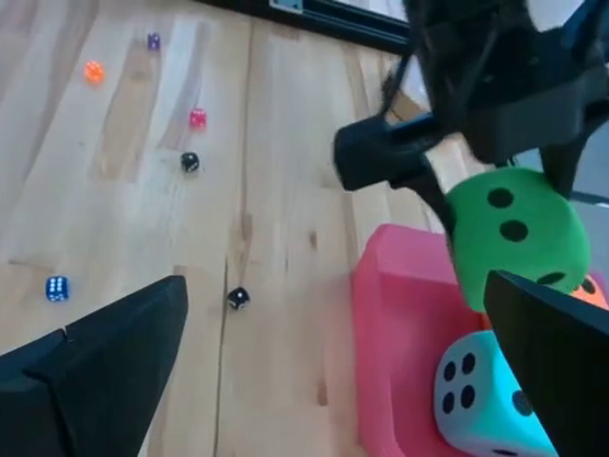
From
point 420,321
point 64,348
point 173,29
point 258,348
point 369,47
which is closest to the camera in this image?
point 64,348

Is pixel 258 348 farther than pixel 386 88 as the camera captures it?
No

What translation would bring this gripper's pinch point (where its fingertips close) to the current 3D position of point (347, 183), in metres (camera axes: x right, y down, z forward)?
(0.015, -0.045, 0.144)

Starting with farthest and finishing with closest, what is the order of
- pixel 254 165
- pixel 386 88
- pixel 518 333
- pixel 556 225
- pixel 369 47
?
pixel 369 47 → pixel 386 88 → pixel 254 165 → pixel 556 225 → pixel 518 333

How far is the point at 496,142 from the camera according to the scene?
0.641ft

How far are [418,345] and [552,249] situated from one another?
16.9cm

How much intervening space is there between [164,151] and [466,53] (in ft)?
0.995

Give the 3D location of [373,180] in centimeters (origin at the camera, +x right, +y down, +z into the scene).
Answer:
(4.2, -2.9, 25.2)

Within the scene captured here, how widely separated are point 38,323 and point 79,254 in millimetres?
60

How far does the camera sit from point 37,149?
374 mm

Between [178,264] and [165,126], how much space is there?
16.4 cm

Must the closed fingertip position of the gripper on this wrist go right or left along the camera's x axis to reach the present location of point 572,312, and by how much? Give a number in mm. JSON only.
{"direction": "right", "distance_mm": 41}

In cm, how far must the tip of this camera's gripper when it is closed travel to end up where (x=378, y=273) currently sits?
22.9

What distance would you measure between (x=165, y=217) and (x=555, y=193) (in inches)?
12.20

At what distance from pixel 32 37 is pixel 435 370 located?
53.8 centimetres

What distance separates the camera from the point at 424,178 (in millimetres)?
252

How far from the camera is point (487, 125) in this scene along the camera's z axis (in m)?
0.191

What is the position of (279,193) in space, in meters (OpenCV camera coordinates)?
(-0.026, -0.036, 0.432)

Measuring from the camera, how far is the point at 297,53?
579mm

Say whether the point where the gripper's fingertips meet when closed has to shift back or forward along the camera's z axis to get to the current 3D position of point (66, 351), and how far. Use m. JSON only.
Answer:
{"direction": "back", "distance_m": 0.042}

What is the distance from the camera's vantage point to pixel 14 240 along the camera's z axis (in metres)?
0.325

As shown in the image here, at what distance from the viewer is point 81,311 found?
0.312 m

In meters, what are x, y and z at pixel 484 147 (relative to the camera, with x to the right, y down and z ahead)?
(0.088, -0.040, 0.202)

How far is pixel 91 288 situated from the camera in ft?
1.060

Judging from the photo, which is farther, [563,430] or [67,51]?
[67,51]

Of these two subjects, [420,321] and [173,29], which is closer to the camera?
[420,321]

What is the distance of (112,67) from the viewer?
0.458 meters
